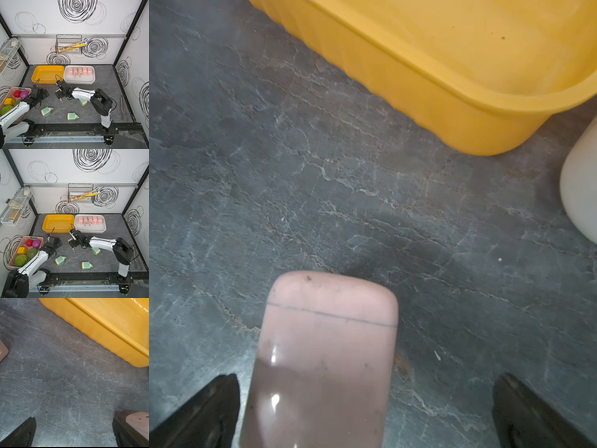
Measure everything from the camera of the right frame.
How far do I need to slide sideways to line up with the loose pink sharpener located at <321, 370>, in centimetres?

left: 1.6

